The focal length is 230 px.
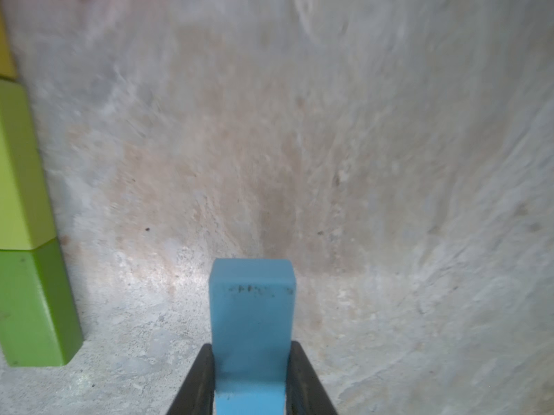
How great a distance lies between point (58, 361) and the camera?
100 millimetres

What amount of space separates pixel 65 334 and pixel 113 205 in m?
0.067

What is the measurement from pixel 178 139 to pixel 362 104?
7.9 cm

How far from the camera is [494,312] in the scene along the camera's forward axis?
0.481 feet

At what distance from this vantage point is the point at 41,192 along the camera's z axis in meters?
0.091

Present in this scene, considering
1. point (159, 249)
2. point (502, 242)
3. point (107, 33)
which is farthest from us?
point (502, 242)

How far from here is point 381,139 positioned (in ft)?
0.363

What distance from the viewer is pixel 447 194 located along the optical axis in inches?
4.81

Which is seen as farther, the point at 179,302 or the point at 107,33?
the point at 179,302

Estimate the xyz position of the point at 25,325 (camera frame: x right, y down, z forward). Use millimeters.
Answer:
(-120, 52, 94)

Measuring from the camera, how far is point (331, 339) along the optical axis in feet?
0.450

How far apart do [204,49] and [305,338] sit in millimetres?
143

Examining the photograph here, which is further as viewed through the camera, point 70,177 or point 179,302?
point 179,302

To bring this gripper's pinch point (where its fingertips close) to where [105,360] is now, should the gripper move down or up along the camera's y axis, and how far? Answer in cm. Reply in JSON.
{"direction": "down", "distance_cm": 2.8}

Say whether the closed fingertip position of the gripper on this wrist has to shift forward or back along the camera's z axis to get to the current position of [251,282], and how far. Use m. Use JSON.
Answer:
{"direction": "back", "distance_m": 0.018}

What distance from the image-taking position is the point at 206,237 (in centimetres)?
11.0

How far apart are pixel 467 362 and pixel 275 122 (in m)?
0.179

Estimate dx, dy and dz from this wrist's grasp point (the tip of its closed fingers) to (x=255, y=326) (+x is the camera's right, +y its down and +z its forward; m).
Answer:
(0.003, -0.017, -0.014)

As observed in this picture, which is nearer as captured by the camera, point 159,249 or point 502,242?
point 159,249

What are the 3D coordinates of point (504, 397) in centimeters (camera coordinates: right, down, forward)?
(15.0, 11.8, 16.8)

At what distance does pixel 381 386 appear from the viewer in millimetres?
153

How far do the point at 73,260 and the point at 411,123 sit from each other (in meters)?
0.169

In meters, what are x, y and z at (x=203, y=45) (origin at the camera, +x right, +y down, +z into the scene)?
(-0.029, -0.059, 0.090)

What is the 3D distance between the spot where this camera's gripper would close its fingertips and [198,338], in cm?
4.9

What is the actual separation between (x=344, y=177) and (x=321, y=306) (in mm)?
66

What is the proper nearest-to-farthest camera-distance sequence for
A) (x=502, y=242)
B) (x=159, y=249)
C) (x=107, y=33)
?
(x=107, y=33) < (x=159, y=249) < (x=502, y=242)

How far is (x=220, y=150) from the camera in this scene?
101mm
